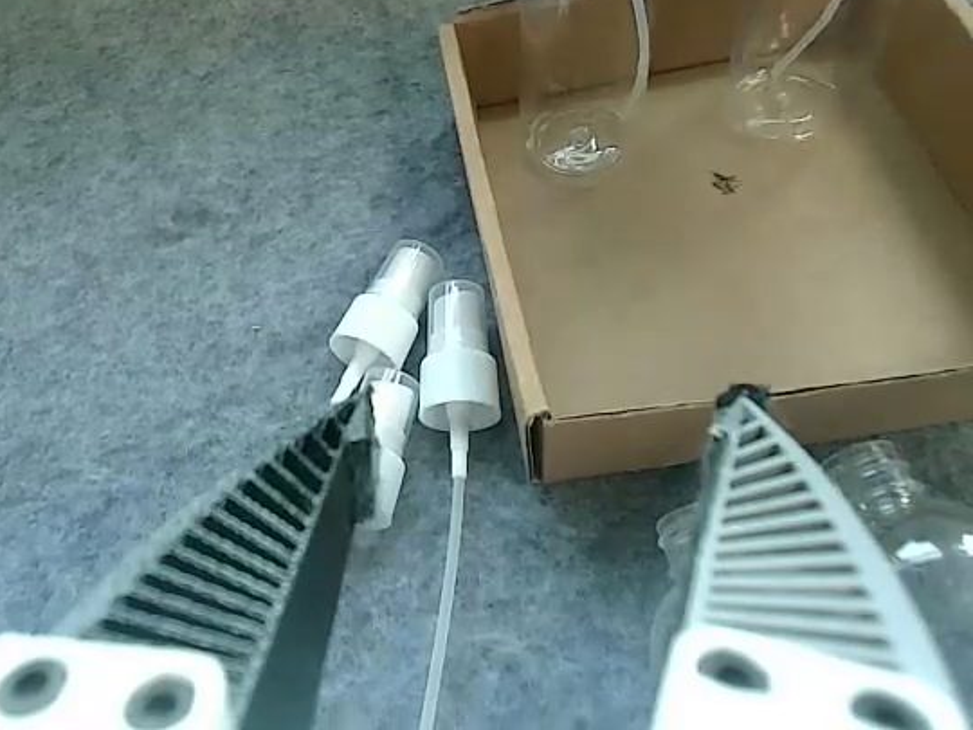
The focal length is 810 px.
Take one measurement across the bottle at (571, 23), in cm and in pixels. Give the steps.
True size ~ 3.9 cm
Edges: (521, 23), (649, 23)
Apparent size = 649 - 521 = 128 px
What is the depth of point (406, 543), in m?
0.220
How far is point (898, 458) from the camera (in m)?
0.189
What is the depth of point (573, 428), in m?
0.191
